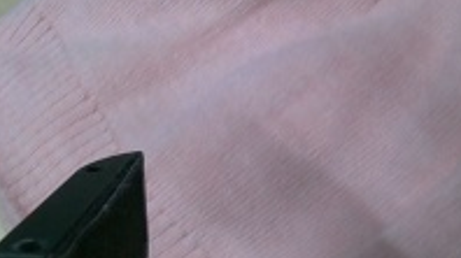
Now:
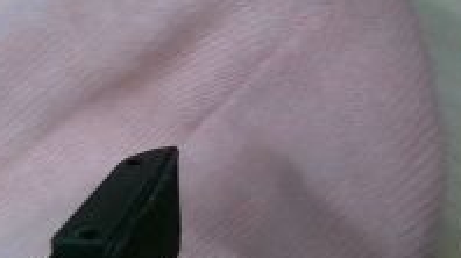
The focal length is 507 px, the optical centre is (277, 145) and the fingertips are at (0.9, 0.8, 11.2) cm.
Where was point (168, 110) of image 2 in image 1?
out of view
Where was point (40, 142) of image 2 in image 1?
[254, 14]
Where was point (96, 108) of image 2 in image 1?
out of view
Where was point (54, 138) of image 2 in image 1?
[265, 10]
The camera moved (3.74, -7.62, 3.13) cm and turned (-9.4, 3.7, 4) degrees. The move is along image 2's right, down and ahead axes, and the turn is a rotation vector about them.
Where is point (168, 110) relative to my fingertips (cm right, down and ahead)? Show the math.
Same point in image 1: out of view, so can't triangulate
Depth: about 14.3 cm
Right of the camera = (x - centre x) * depth / focal length = (168 - 277) * 14.3 / 507 = -3.1 cm
Down from the camera = (y - centre y) * depth / focal length = (110 - 145) * 14.3 / 507 = -1.0 cm
Offset = (right, down, depth) - fingertips = (-3.1, -1.0, 14.3) - (0.9, 0.8, 11.2) = (-4.0, -1.8, 3.1) cm
Is that point where the fingertips would close? no
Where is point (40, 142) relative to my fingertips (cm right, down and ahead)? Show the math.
Same point in image 1: (254, 14)
Lens distortion: small
Corrected for the turn = (254, 14) rotated by (9.4, -3.7, -4) degrees = (206, -77)
Shift in y = -77 - 142 = -219 px
Pixels from centre = -77 - 145 = -222 px
Depth = (focal length * move down - pixels from centre * move ahead) / shift = (507 * (-7.62) - (-222) * 3.13) / (-219) = (-3863.34 - (-694.86)) / (-219) = -3168.48 / (-219) = 14.5 cm
Right of the camera = (x - centre x) * depth / focal length = (40 - 277) * 14.5 / 507 = -6.8 cm
Down from the camera = (y - centre y) * depth / focal length = (142 - 145) * 14.5 / 507 = -0.1 cm
Offset = (right, down, depth) - fingertips = (-6.8, -0.1, 14.5) - (0.9, 0.8, 11.2) = (-7.7, -0.9, 3.3) cm
Is that point where the fingertips would close? no
